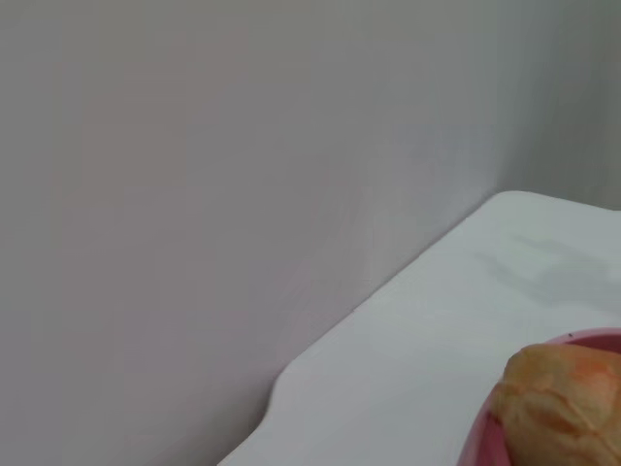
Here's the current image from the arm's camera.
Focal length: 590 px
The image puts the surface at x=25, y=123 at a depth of 10.1 inches.
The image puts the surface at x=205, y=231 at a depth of 13.8 inches.
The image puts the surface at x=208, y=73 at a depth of 12.7 inches.
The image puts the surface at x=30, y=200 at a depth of 10.5 inches.
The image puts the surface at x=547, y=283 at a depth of 19.6 inches.
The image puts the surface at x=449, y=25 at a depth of 19.7 inches.
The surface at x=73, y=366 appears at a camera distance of 11.9 inches.
